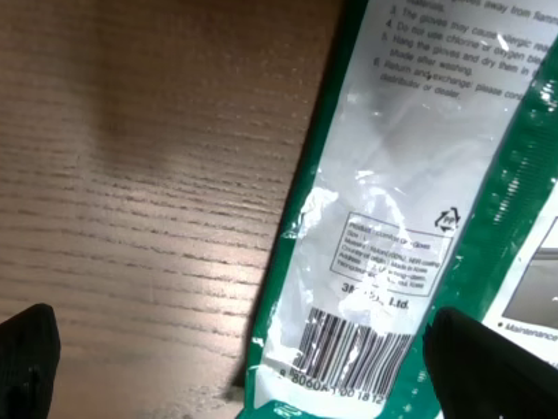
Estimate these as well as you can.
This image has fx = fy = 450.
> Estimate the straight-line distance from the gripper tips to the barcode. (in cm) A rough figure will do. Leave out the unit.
7
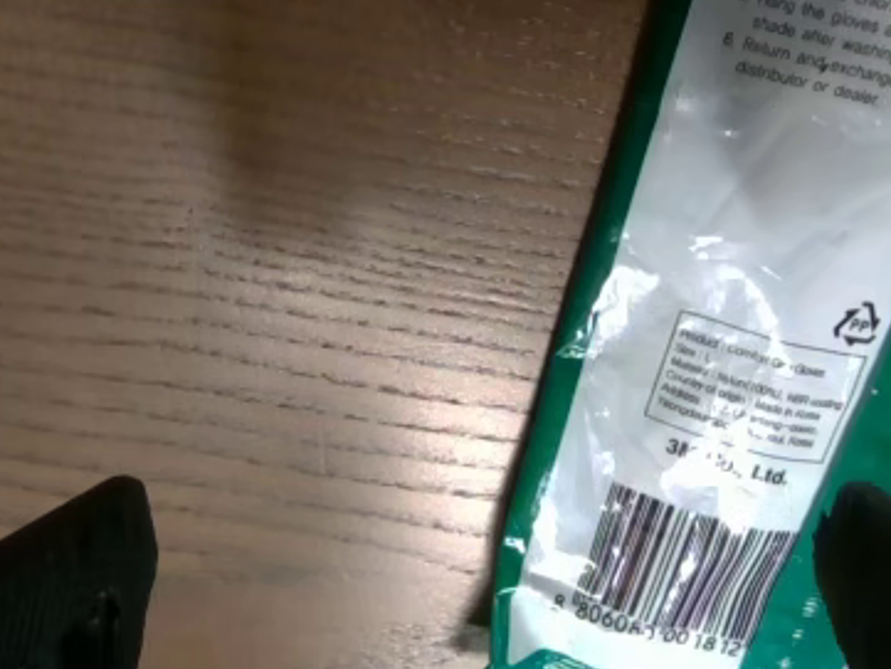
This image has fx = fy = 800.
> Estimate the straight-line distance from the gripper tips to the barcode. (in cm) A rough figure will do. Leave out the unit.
7
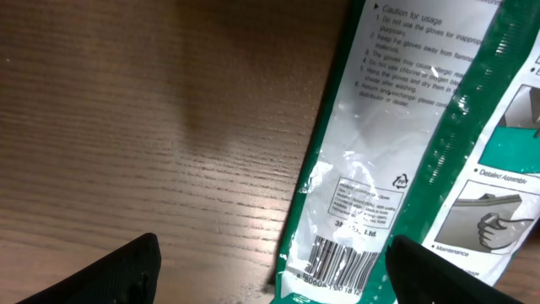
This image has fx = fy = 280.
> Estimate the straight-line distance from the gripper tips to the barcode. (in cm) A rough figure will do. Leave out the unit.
7
